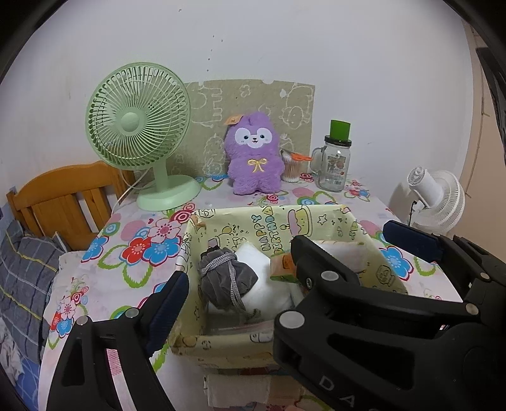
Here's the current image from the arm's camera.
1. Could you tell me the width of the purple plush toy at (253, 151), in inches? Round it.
5 in wide.
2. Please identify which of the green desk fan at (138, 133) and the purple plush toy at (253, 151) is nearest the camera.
Closer: the green desk fan
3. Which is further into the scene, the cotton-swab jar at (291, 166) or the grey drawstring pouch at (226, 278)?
The cotton-swab jar is the more distant one.
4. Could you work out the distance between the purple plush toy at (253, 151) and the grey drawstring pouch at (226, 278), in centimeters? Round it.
About 34 cm, straight-line.
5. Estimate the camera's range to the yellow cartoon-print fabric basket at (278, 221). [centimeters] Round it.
Approximately 24 cm.
